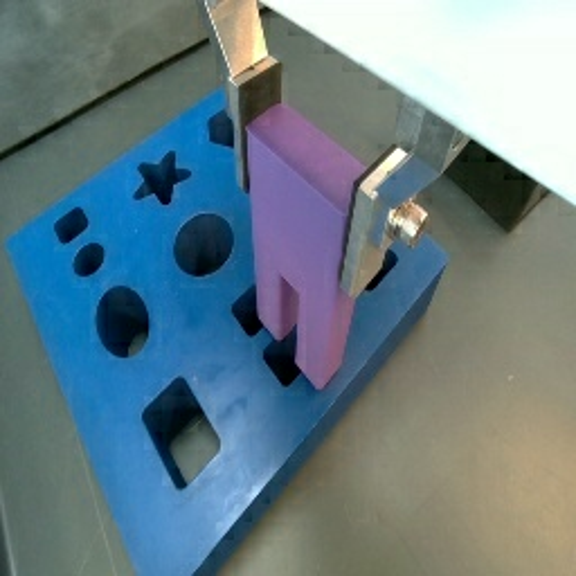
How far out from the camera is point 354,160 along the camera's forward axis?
13.2cm

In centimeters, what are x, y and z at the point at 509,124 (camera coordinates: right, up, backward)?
(4.1, 2.3, -6.3)

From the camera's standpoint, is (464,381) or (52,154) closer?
(464,381)

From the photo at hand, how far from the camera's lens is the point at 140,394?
20.5 cm

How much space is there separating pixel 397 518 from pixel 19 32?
486mm

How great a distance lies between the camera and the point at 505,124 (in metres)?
0.064

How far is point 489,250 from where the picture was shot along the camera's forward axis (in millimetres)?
297

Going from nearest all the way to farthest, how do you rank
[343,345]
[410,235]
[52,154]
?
1. [410,235]
2. [343,345]
3. [52,154]

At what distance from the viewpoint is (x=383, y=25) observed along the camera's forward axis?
0.239 feet

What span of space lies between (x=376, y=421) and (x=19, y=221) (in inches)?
13.84

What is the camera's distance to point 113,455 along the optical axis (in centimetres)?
19.2

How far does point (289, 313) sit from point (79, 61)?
35.7 cm

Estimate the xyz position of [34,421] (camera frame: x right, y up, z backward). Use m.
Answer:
(-0.179, -0.071, -0.253)

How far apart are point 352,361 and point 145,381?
123 millimetres

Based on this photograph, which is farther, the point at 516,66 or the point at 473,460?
the point at 473,460

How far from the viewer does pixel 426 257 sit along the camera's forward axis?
23.6cm

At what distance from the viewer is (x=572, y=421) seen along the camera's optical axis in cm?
23.6

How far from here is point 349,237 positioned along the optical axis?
12.3cm

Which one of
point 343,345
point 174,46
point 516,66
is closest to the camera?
point 516,66

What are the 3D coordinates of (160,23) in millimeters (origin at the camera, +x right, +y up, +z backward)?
(-144, 239, -417)

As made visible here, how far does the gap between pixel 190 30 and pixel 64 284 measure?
30.7 centimetres

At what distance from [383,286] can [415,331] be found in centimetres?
6.0

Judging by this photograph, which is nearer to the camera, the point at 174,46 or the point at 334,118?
the point at 334,118
